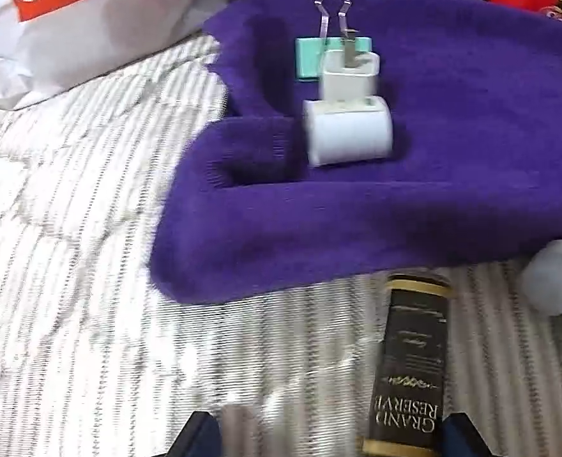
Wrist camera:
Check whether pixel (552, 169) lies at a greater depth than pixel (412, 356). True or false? true
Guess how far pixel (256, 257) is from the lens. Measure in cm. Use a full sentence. Measured from the camera, pixel (256, 257) is 13.3 centimetres away.
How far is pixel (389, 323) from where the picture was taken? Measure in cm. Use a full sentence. In this image, the depth of pixel (389, 323) is roughly 12.1 centimetres.
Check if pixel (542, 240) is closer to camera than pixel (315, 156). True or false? true
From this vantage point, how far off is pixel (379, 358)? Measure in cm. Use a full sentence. Pixel (379, 358) sits 11.8 centimetres from the camera.
